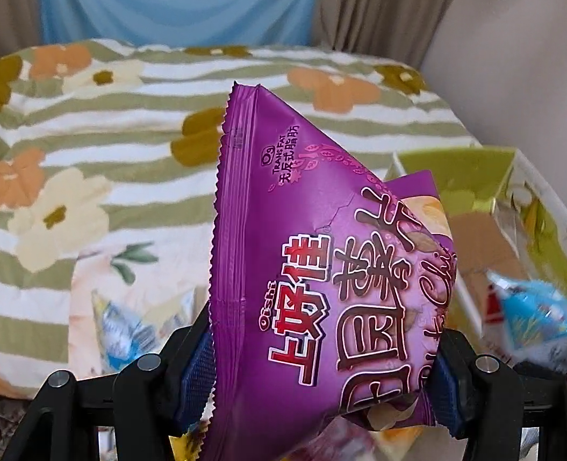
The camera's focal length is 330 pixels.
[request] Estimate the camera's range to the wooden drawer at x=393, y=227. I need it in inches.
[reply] No wooden drawer in view.
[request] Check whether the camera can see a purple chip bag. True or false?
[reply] True.
